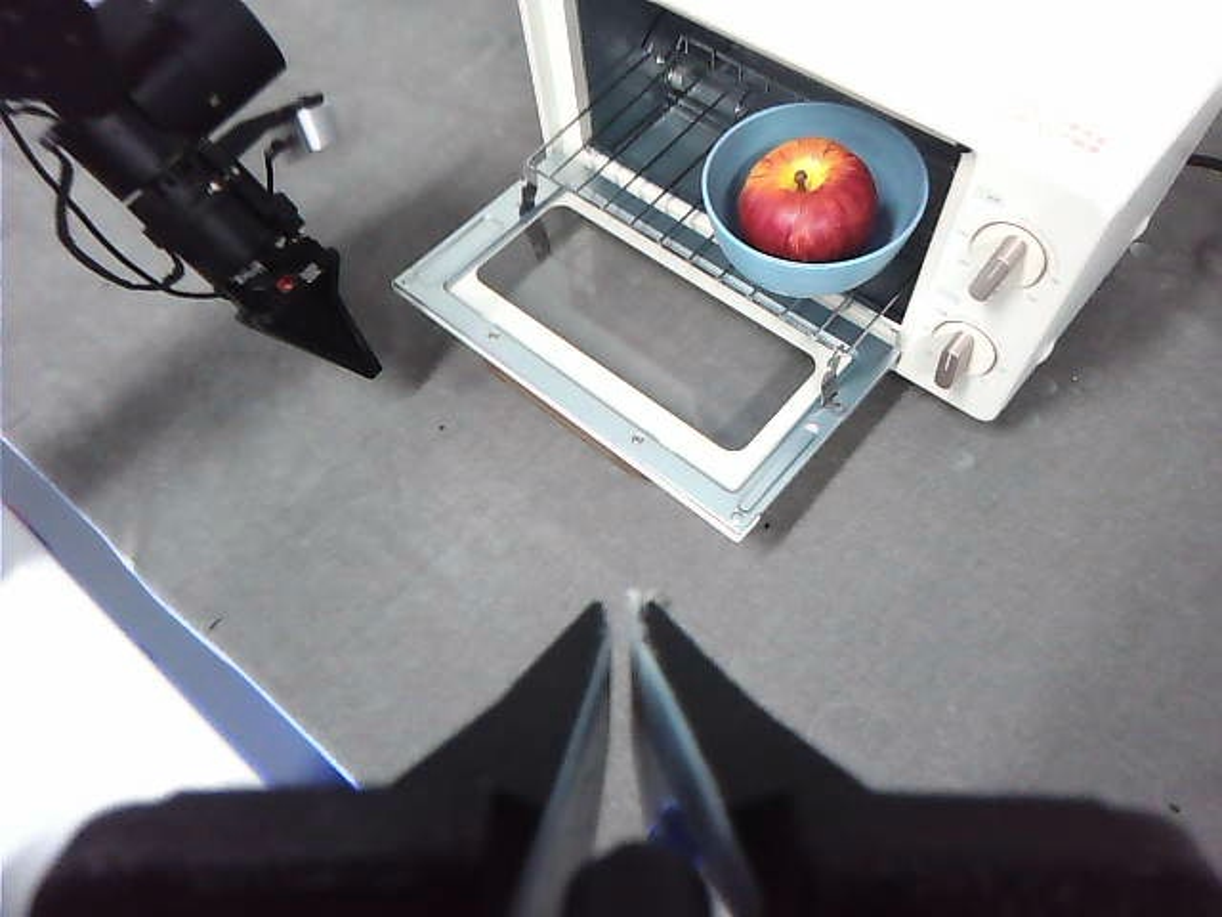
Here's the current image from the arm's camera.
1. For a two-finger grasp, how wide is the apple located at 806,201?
It measures about 73 mm.
